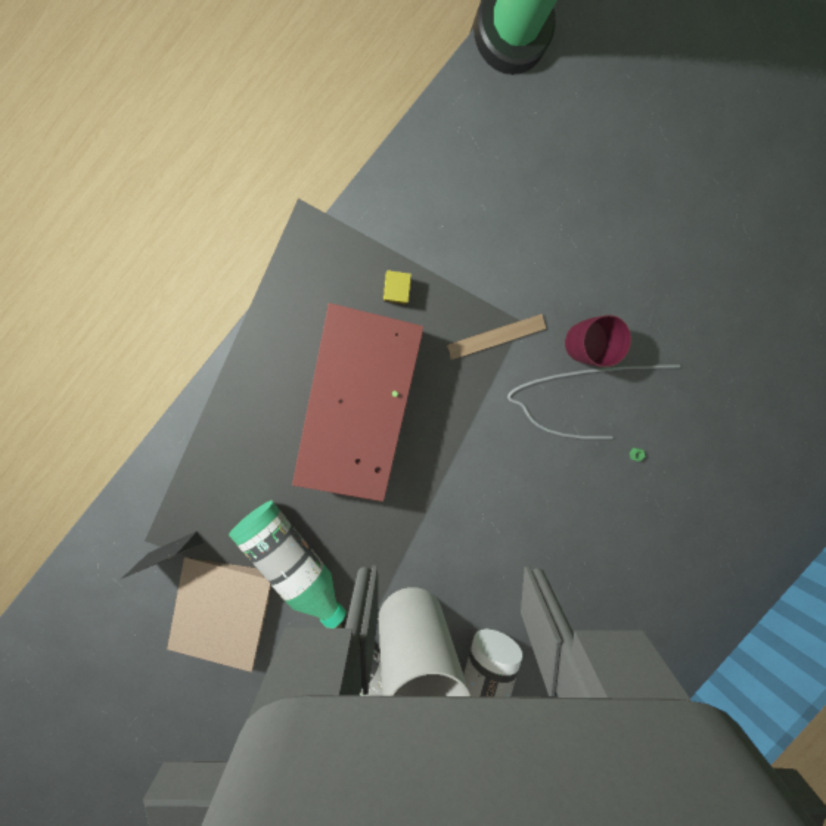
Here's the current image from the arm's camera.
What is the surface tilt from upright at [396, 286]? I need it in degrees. 90
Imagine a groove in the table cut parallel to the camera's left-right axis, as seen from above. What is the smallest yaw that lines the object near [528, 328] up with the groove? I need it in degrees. 18
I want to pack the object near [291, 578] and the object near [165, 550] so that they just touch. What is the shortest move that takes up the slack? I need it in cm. 5
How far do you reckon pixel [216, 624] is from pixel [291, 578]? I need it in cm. 14
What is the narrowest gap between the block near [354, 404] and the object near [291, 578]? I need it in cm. 4
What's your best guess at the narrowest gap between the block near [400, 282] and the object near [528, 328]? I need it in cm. 7
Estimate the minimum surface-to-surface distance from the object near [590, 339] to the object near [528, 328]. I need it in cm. 3
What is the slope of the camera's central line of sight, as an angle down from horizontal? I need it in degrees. 79
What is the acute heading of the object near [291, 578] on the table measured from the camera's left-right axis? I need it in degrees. 56
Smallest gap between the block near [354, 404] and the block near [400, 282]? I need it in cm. 2
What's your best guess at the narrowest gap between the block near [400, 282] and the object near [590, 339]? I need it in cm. 21
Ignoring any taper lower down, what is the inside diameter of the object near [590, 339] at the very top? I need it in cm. 6
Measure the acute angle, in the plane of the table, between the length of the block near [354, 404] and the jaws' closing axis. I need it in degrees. 77
